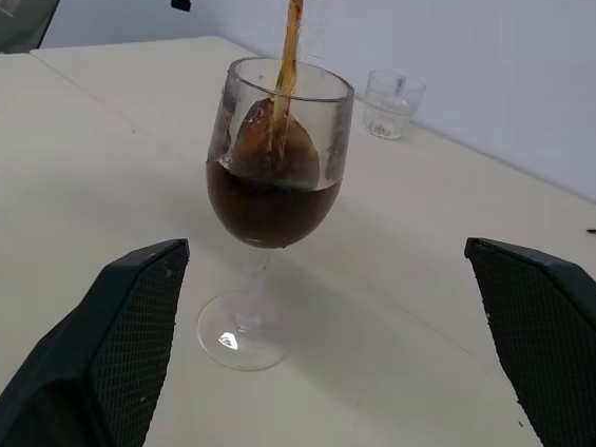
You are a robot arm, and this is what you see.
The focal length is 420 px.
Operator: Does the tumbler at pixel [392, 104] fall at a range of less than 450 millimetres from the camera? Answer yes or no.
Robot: no
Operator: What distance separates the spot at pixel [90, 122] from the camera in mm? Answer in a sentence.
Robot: The camera sees the spot at pixel [90, 122] at a depth of 487 millimetres.
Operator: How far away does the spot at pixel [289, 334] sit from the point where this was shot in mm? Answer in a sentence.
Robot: The spot at pixel [289, 334] is at a depth of 295 millimetres.
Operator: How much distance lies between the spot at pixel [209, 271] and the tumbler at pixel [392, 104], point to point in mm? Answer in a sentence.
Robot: Measured point to point, the spot at pixel [209, 271] and the tumbler at pixel [392, 104] are 385 millimetres apart.
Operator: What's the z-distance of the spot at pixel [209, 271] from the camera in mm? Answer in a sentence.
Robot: The spot at pixel [209, 271] lies at roughly 327 millimetres from the camera.
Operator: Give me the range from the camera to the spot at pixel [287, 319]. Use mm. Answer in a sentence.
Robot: The distance between the lens and the spot at pixel [287, 319] is 305 millimetres.
